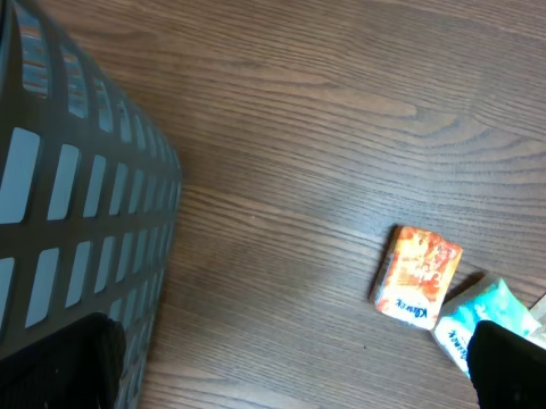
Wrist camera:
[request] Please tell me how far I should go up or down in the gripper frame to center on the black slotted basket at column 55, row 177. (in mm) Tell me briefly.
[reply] Move the gripper 28 mm up.
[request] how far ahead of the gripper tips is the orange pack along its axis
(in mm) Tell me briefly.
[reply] Looks like 186 mm.
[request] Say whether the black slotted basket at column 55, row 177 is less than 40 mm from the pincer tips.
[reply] no
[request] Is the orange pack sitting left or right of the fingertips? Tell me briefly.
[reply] Right, judging by the image.
